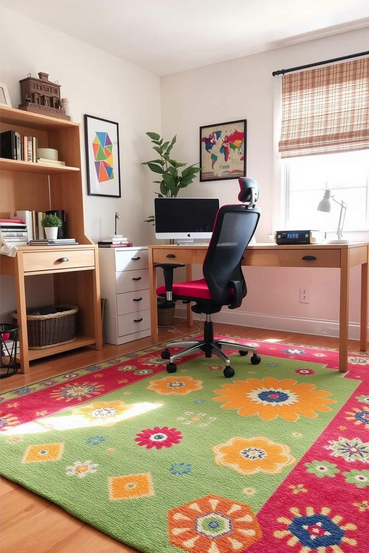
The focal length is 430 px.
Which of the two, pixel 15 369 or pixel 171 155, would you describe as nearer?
pixel 15 369

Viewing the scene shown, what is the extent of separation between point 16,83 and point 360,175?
8.71ft

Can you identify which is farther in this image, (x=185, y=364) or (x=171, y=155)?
(x=171, y=155)

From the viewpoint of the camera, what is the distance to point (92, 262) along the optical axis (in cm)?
314

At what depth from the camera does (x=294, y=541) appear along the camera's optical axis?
3.90 ft

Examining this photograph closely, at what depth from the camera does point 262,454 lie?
1655 mm

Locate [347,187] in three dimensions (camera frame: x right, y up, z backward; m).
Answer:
(1.30, 0.71, -3.46)

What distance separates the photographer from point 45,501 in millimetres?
1427

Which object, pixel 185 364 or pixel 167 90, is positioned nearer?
pixel 185 364

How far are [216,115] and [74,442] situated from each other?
325 centimetres

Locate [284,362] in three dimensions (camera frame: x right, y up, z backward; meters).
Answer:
(0.65, -0.56, -2.85)

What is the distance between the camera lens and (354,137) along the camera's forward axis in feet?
10.9

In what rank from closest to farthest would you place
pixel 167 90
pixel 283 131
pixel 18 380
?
pixel 18 380 < pixel 283 131 < pixel 167 90

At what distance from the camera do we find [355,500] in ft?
4.46

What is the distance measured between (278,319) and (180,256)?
118cm

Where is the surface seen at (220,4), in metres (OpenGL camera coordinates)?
(0.25, 1.88, -2.99)

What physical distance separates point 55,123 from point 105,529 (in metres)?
2.64

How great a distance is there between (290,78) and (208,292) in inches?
83.7

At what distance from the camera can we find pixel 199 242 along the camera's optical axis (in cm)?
419

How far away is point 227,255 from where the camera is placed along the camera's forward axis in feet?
8.61

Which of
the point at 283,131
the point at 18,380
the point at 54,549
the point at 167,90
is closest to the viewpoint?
the point at 54,549

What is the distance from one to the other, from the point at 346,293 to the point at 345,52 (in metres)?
1.99

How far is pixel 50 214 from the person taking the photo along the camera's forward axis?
320 centimetres
